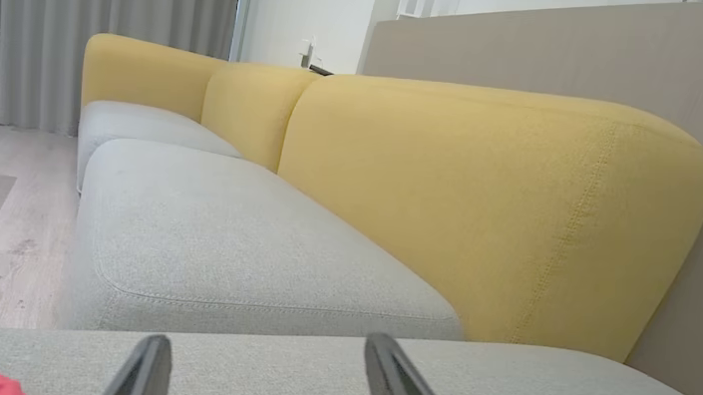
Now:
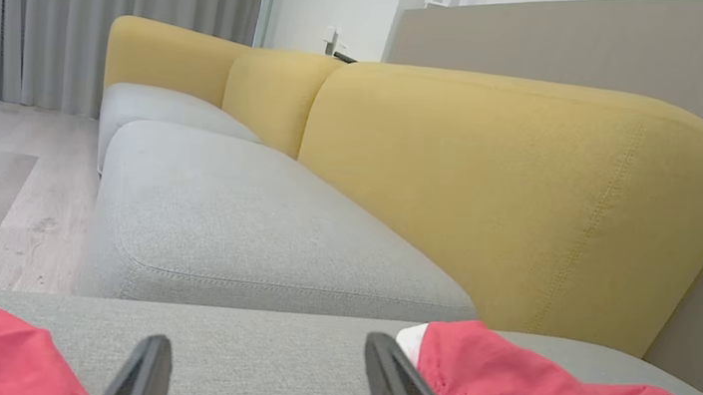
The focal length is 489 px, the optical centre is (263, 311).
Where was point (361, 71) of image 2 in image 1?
[337, 84]
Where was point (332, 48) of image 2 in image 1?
[308, 61]
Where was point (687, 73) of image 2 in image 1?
[655, 79]
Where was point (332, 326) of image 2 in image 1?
[315, 349]
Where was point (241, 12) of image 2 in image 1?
[217, 26]
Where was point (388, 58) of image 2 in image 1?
[363, 70]
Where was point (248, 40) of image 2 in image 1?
[225, 54]
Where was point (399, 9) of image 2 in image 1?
[372, 21]
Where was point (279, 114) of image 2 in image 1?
[258, 127]
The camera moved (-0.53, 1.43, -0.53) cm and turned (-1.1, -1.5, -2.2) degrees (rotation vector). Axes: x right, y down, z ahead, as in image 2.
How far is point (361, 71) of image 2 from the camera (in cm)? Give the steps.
Match in image 1: (337, 84)
Lens distortion: small
With the camera's turn undone = (337, 84) rotated by (1.1, 1.5, 2.2) degrees = (360, 75)
Shift in y = 75 - 71 = 4 px, too small to triangulate
Estimated depth ≈ 135.1 cm
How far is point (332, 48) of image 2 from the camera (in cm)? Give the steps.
Match in image 1: (308, 61)
Lens distortion: small
With the camera's turn undone = (308, 61) rotated by (1.1, 1.5, 2.2) degrees = (331, 50)
Shift in y = 50 - 48 = 2 px, too small to triangulate
Estimated depth ≈ 212.0 cm
